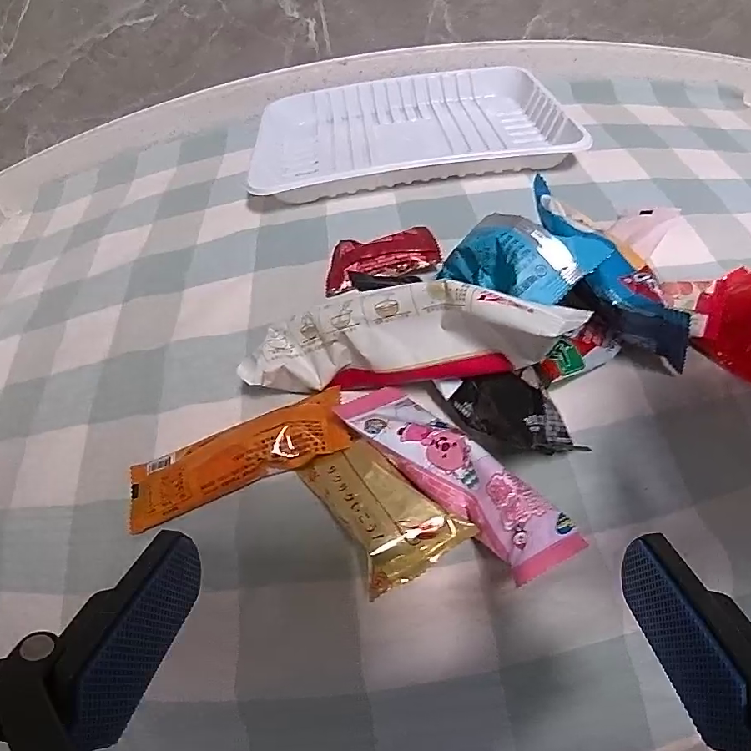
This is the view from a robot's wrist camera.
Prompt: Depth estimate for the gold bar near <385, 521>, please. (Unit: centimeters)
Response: The gold bar near <385, 521> sits 25.5 centimeters from the camera.

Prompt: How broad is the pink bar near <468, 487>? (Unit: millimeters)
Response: The true width of the pink bar near <468, 487> is 38 millimeters.

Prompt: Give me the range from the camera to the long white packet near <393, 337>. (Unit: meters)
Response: From the lens, the long white packet near <393, 337> is about 0.294 meters away.

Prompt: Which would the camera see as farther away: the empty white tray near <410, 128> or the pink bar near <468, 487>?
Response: Given the empty white tray near <410, 128> and the pink bar near <468, 487>, the farther one from the lens is the empty white tray.

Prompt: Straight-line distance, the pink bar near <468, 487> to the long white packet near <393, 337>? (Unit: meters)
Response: Between the pink bar near <468, 487> and the long white packet near <393, 337>, the distance is 0.095 meters.

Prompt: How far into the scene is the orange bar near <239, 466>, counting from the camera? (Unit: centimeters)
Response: The distance between the lens and the orange bar near <239, 466> is 28.6 centimeters.

